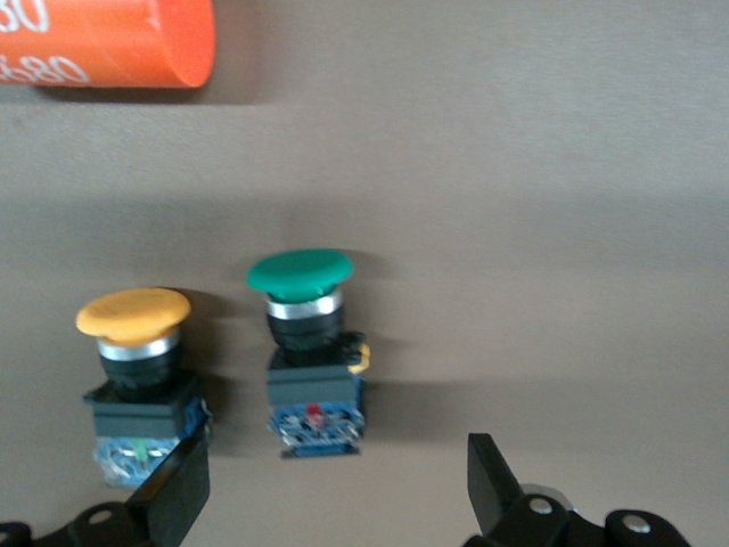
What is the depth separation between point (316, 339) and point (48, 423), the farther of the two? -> roughly 44 mm
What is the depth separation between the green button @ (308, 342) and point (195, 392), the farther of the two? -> roughly 27 mm
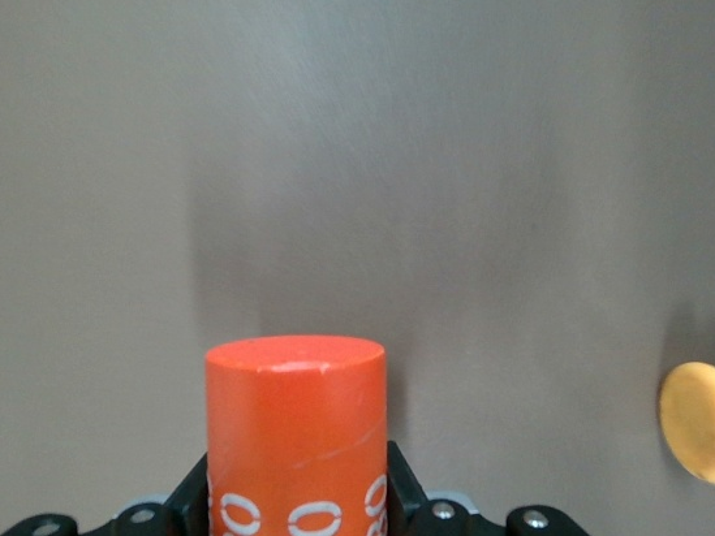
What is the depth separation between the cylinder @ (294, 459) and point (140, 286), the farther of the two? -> roughly 91 mm
